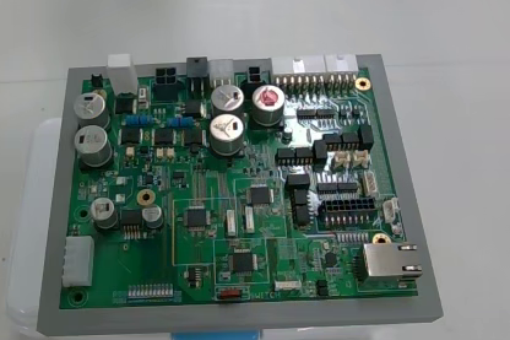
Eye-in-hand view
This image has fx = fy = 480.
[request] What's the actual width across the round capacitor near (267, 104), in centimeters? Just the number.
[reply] 1.6
